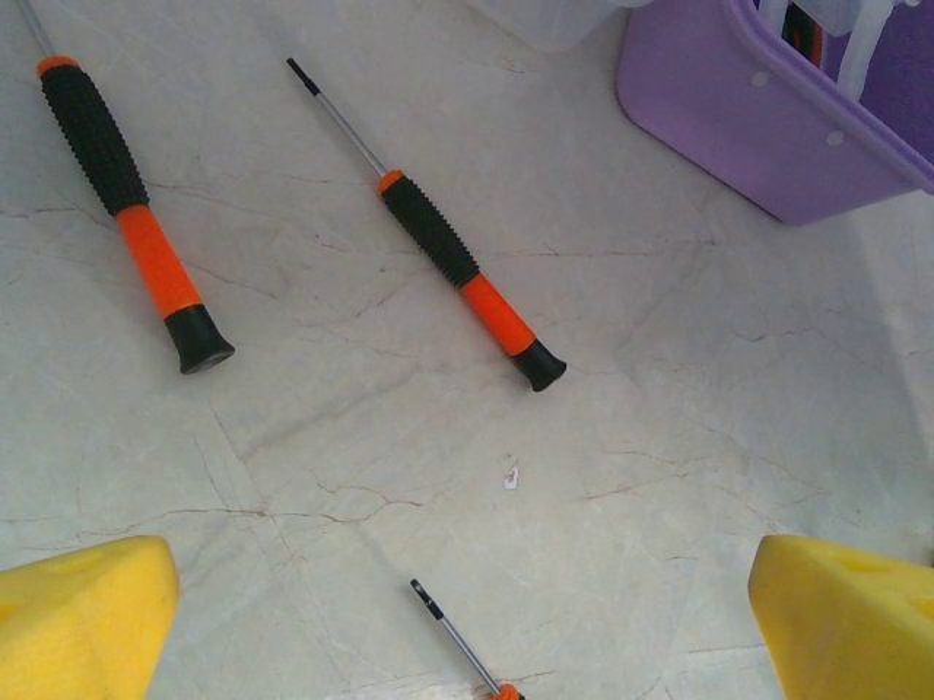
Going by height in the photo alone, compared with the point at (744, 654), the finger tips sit higher.
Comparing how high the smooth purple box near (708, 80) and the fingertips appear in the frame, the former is higher.
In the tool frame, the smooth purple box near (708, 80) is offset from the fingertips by 10.2 centimeters to the right, 7.0 centimeters up and 18.9 centimeters forward.
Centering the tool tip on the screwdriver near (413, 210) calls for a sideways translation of 1.6 centimeters to the left.
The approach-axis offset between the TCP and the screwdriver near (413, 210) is 13.2 centimeters.
